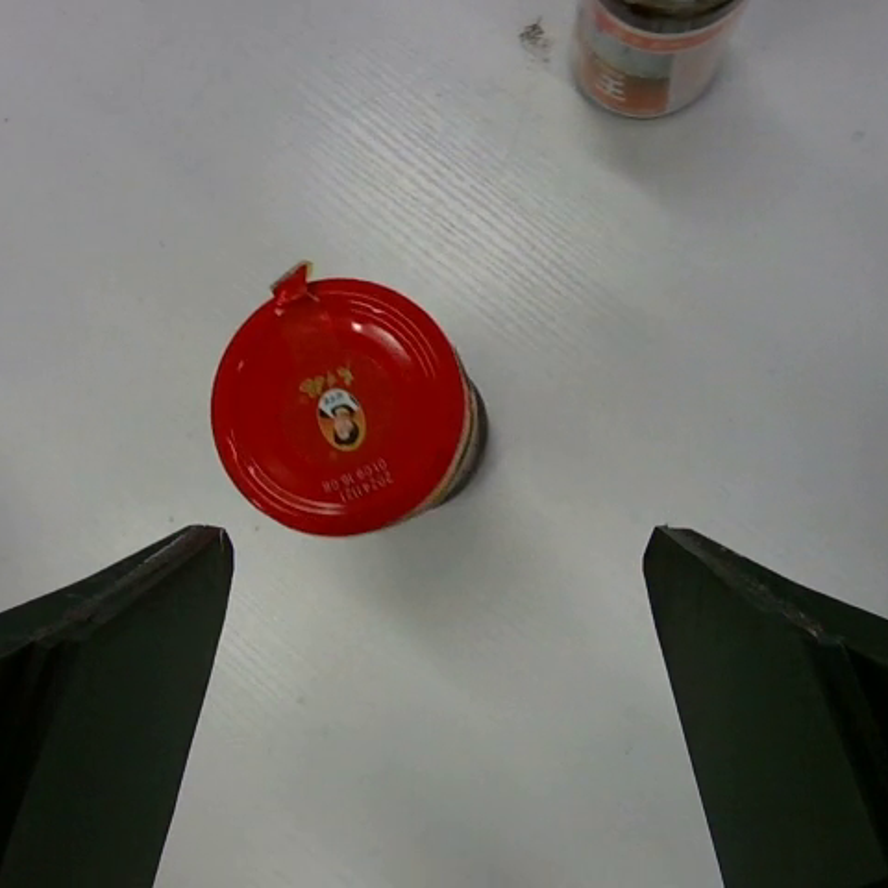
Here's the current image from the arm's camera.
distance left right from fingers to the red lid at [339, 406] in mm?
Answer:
Approximately 24 millimeters left.
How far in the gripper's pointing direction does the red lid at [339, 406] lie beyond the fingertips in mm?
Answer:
That'd be 43 millimeters.
